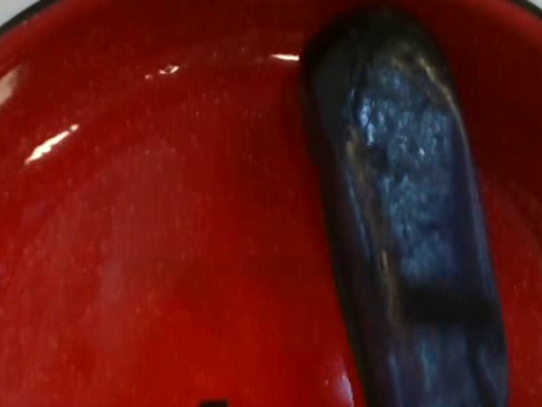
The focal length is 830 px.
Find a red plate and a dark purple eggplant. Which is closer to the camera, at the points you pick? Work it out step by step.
Red plate: pixel (91, 291), depth ≈ 24.9 cm
Dark purple eggplant: pixel (411, 248), depth ≈ 22.6 cm
Depths: 22.6 < 24.9
Answer: dark purple eggplant
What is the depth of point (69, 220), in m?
0.25
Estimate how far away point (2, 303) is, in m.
0.25
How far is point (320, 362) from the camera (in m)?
0.25
